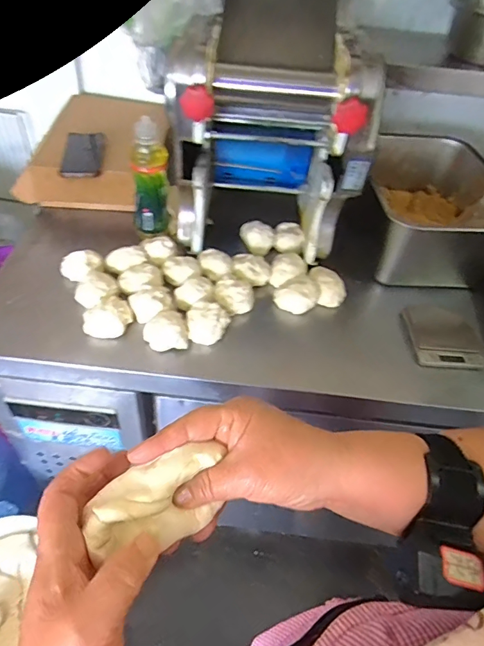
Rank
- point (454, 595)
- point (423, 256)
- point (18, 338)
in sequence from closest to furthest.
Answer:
point (454, 595)
point (18, 338)
point (423, 256)

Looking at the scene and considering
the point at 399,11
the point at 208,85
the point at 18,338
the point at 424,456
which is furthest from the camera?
the point at 399,11

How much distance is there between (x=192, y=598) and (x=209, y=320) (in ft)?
2.822

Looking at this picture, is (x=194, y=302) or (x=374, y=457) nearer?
(x=374, y=457)

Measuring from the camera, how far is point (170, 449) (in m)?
0.280

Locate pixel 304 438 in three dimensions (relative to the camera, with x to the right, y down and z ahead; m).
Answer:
(0.039, 0.073, 0.278)

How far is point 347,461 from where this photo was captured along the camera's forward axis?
10.92 inches

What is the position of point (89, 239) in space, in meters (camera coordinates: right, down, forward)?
(-0.326, -0.179, 0.913)

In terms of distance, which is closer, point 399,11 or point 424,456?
point 424,456

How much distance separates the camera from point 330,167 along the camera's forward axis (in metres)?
0.753

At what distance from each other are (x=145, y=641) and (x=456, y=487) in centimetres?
110.8

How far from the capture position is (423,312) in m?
0.769

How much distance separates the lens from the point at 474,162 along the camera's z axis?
92.7cm

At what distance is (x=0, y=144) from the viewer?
1221mm

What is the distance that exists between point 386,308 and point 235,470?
602 mm

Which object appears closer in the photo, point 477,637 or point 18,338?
point 477,637

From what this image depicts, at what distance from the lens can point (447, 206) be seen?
3.234ft

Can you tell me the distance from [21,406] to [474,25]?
1052mm

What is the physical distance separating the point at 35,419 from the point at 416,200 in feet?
3.023

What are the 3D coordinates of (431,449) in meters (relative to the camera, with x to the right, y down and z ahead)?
(0.124, 0.083, 0.294)

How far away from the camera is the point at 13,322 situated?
0.716 m

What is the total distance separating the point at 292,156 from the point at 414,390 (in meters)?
0.477

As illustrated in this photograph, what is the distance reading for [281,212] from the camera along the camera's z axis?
3.207 ft
